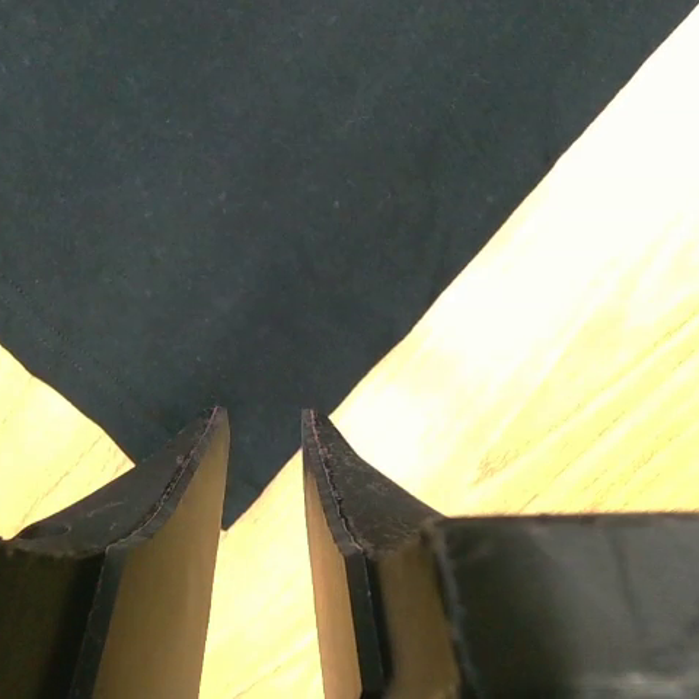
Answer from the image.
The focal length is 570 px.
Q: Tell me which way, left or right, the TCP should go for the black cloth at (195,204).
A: For the black cloth at (195,204), it's left.
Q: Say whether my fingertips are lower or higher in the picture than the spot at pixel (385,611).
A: The fingertips are higher in the picture.
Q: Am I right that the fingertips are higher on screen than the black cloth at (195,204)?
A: No.
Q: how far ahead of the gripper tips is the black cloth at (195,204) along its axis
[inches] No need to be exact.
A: Roughly 3in.
